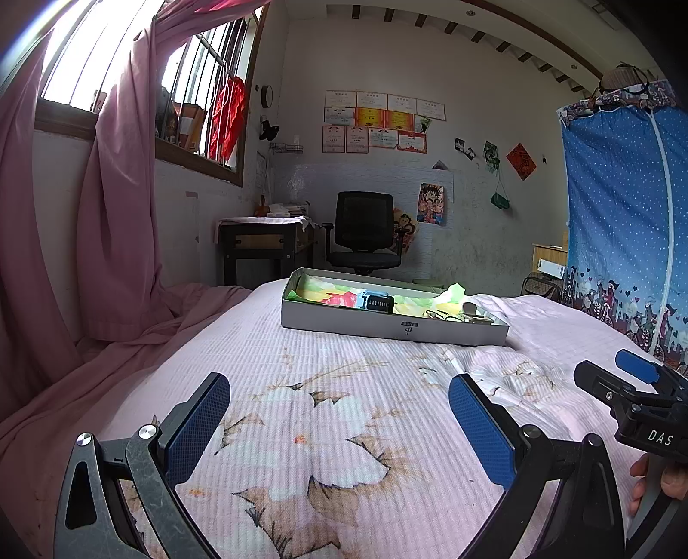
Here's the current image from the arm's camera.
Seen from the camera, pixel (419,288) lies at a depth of 23.3 inches.
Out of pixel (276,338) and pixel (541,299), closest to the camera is pixel (276,338).
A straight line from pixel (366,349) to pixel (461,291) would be 13.9 inches long.
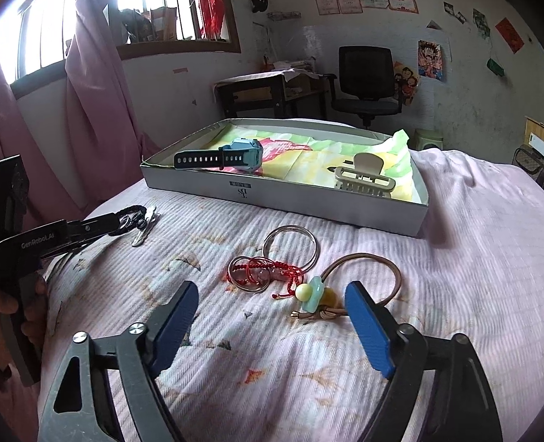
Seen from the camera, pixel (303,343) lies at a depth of 4.2 inches.
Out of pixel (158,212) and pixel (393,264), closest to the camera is pixel (393,264).
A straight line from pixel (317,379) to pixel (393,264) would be 3.8 inches long.
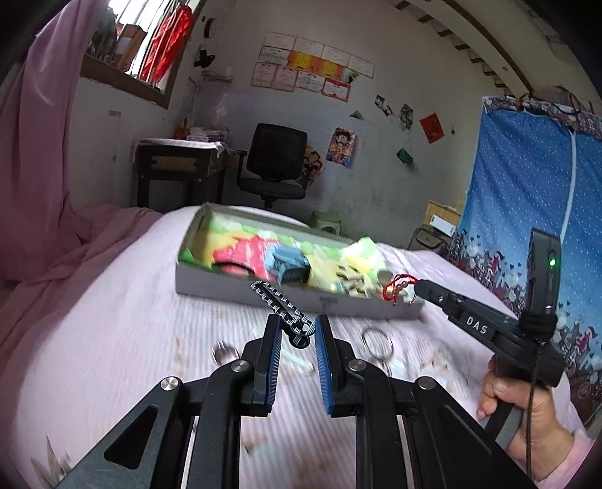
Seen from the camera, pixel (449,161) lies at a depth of 90.2 inches.
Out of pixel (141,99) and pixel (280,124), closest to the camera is pixel (141,99).
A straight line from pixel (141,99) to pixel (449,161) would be 124.4 inches long.
